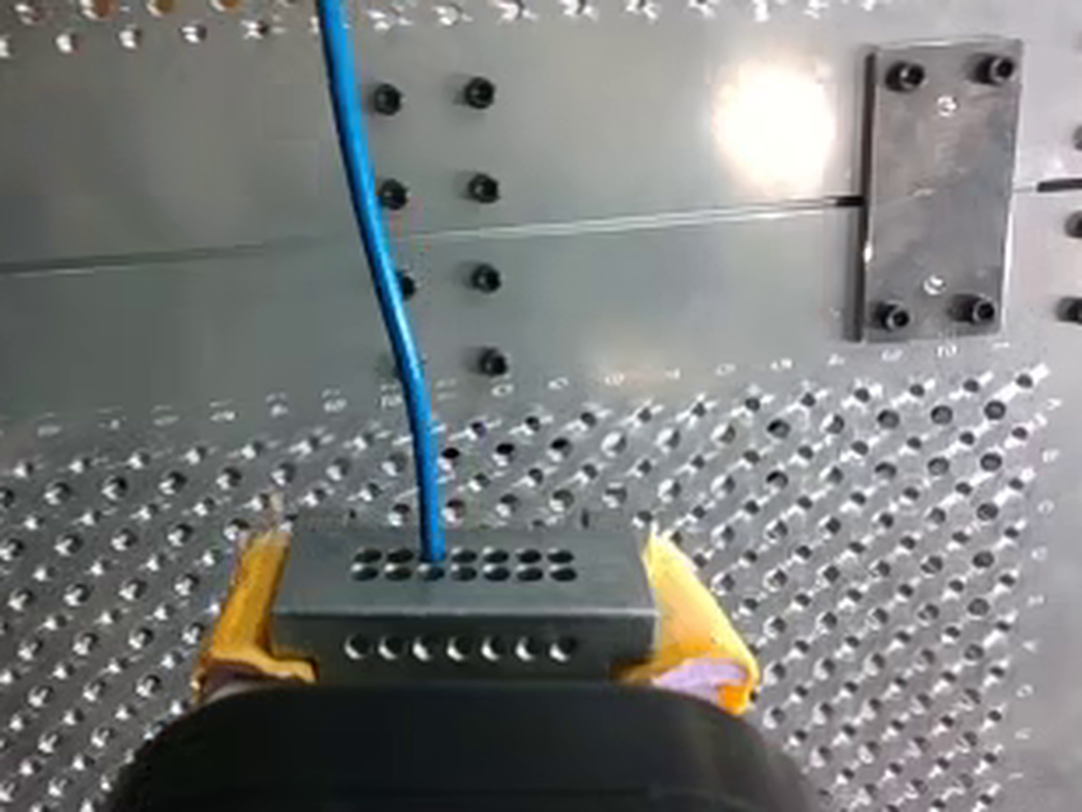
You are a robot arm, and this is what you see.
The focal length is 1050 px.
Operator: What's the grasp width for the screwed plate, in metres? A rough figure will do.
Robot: 0.05 m
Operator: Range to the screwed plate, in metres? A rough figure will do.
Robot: 0.36 m
